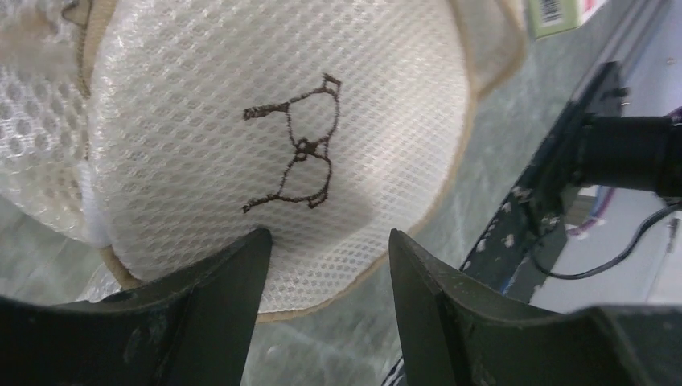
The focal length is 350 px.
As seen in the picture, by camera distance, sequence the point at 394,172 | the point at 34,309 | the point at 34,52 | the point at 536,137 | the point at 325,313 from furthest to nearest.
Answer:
1. the point at 536,137
2. the point at 325,313
3. the point at 394,172
4. the point at 34,52
5. the point at 34,309

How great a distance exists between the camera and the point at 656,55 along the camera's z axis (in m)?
0.430

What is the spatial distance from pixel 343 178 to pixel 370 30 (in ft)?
0.189

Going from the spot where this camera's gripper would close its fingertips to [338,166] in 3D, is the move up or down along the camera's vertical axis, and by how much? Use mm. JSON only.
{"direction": "up", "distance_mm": 29}

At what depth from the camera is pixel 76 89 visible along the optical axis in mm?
101

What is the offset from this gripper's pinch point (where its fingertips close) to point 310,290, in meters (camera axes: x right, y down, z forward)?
(-0.008, 0.028, 0.014)

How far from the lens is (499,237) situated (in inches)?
10.89

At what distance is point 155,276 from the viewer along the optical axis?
116 millimetres

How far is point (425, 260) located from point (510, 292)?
0.754ft

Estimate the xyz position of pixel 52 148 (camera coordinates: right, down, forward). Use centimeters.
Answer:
(-8.3, -1.4, 10.0)

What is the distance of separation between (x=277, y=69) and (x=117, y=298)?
0.081 meters

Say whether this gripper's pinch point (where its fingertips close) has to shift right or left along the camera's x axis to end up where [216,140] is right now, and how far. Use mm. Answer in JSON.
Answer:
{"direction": "left", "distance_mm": 35}

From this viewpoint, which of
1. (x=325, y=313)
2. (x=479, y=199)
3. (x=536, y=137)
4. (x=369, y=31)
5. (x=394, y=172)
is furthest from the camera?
(x=536, y=137)

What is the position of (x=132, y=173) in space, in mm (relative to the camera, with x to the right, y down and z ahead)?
(-63, -7, 104)

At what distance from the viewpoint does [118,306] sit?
0.067m

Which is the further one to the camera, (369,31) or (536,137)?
(536,137)

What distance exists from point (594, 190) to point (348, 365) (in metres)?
0.321

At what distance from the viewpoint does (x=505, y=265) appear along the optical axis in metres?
0.285

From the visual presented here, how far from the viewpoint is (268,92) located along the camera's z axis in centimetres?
11.7

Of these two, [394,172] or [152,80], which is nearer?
[152,80]

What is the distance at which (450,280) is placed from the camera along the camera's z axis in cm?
9.0

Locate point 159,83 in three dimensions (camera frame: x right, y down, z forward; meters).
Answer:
(-0.053, -0.033, 0.101)

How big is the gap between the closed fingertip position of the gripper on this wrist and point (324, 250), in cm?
1.2

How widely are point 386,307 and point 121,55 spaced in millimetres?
180

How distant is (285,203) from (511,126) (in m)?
0.206

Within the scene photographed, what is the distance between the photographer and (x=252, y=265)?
4.96 inches

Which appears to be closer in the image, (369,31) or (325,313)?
(369,31)
